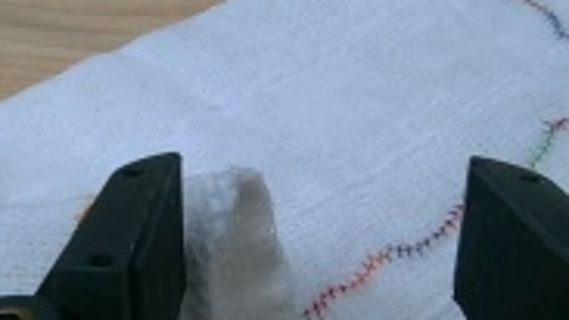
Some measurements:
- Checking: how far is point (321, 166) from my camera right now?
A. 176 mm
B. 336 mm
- A
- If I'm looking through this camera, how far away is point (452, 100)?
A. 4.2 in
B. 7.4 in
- B
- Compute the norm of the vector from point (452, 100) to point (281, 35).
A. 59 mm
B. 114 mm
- A
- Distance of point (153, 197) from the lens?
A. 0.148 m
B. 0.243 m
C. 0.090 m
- C
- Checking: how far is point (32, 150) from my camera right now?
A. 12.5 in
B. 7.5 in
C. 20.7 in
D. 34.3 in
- B
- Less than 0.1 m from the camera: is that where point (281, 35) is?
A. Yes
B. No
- B
